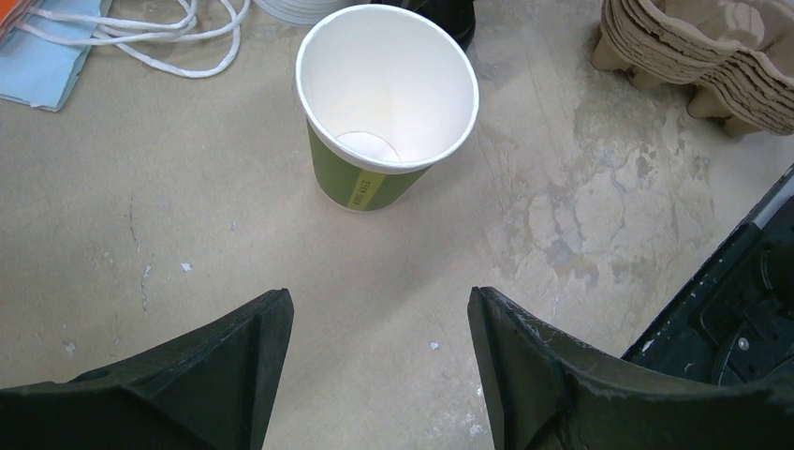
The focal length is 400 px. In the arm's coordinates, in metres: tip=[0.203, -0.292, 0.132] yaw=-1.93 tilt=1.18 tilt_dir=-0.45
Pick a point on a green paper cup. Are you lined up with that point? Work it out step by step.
Green paper cup: pixel (384, 74)
Where the gripper would land, going straight down: (348, 327)
Error right in the picture ≈ 0.007 m
Error up in the picture ≈ 0.135 m
Picture right, in the arm's axes = (cos(yaw), sin(yaw)) = (cos(-1.93), sin(-1.93)) = (-0.352, -0.936)
Picture up, in the arm's axes = (-sin(yaw), cos(yaw)) = (0.936, -0.352)
Move = error right * picture right + error up * picture up = 0.007 * (-0.352, -0.936) + 0.135 * (0.936, -0.352) = (0.124, -0.054) m
Goal = tip + move = (0.203, -0.292) + (0.124, -0.054) = (0.327, -0.346) m
Distance to move = sqrt(0.124^2 + (-0.054)^2) = 0.135 m
Lined up (within 0.02 m)? 0.135 >= 0.02, so no
